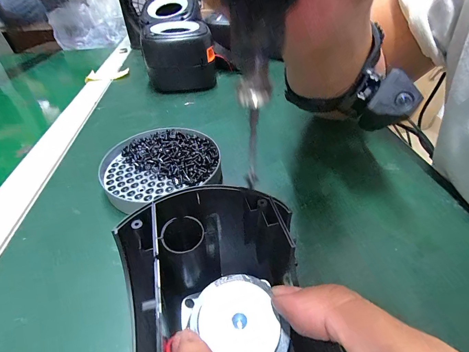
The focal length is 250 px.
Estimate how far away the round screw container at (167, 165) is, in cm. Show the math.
Endpoints: (100, 186), (218, 147)
Actual size ≈ 12.4 cm
Size in pixels = sqrt((218 - 100)^2 + (186 - 147)^2) = 124 px
Distance from the camera = focal length * actual size / size in pixels = 250 * 12.4 / 124 = 25.0 cm
